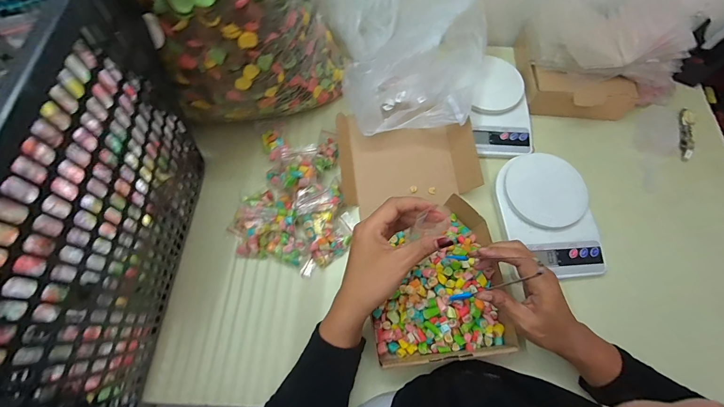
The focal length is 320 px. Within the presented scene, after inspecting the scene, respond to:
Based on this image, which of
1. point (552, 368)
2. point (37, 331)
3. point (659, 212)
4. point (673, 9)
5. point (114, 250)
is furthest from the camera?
point (659, 212)

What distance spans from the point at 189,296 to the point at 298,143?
26.9 cm

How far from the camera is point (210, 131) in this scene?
1.656 feet

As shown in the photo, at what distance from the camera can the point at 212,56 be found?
34.7 centimetres

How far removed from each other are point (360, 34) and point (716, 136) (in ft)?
1.96

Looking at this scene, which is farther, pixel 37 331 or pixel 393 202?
pixel 393 202

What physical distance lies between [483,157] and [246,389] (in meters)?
0.46

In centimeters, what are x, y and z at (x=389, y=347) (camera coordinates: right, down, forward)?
(3.3, 17.7, 39.6)

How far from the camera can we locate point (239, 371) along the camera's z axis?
402 millimetres

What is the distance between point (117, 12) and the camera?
258 mm

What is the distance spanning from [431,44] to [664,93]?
15.78 inches

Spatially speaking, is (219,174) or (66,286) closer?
(66,286)

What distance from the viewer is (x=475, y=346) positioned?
1.274ft

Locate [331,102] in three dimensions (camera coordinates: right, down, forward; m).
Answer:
(-0.052, -0.171, 0.546)

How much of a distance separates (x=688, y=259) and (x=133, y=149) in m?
0.74

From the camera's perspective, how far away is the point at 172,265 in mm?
414

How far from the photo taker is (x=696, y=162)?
504 millimetres

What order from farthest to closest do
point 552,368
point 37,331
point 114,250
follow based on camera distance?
point 552,368, point 114,250, point 37,331

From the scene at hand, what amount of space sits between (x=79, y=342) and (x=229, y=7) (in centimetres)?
31.4

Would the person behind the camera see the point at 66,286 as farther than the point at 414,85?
No

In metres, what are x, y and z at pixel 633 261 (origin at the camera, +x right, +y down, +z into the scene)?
(0.461, 0.098, 0.547)

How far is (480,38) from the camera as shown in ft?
1.60

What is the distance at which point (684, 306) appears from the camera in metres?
0.51
